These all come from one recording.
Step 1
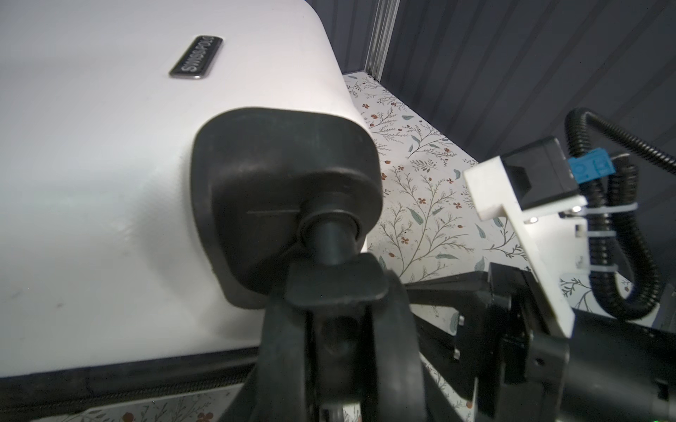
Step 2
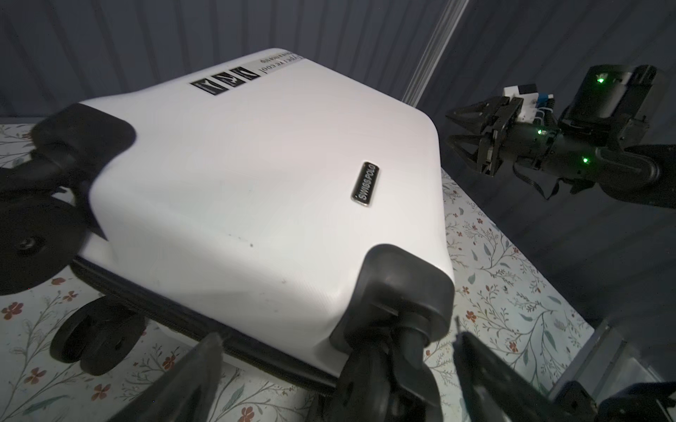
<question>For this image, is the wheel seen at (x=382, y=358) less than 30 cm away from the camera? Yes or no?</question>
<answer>Yes.</answer>
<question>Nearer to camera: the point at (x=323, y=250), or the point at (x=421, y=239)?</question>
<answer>The point at (x=323, y=250).</answer>
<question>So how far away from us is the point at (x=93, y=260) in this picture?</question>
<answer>About 16.9 cm.</answer>
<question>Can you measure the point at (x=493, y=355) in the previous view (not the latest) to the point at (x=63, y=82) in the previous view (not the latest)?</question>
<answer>About 23.8 cm.</answer>
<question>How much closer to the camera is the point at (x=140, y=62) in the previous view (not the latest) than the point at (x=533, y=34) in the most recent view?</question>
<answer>40.9 cm.</answer>
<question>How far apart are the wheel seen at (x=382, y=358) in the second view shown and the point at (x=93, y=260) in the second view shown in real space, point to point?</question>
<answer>About 20.8 cm.</answer>
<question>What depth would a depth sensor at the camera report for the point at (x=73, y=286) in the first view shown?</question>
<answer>About 7.9 cm.</answer>
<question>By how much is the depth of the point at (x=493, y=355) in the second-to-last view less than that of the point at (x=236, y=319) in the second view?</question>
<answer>2.2 cm.</answer>
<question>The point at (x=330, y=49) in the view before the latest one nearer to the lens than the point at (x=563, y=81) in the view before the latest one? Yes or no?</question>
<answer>Yes.</answer>
